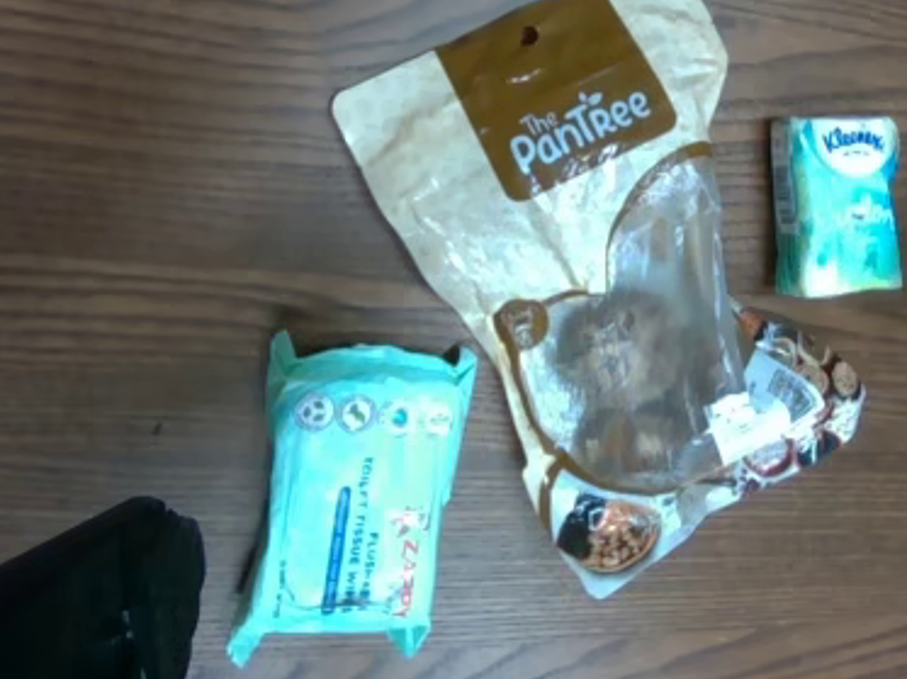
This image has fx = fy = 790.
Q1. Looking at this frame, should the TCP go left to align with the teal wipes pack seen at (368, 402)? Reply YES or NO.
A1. YES

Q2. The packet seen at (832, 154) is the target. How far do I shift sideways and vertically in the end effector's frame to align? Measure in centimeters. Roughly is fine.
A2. You'd move 11 centimeters right and 3 centimeters down.

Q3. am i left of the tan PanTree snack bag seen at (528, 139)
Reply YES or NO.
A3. NO

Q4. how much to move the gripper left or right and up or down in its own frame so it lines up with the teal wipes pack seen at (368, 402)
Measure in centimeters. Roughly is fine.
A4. It's 7 centimeters left and 10 centimeters down.

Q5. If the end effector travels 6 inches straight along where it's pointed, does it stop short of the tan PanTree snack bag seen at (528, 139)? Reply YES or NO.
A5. YES

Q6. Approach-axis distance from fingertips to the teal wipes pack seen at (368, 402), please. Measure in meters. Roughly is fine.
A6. Something like 0.17 meters.

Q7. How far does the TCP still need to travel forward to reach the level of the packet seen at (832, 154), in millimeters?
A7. Something like 240 millimeters.

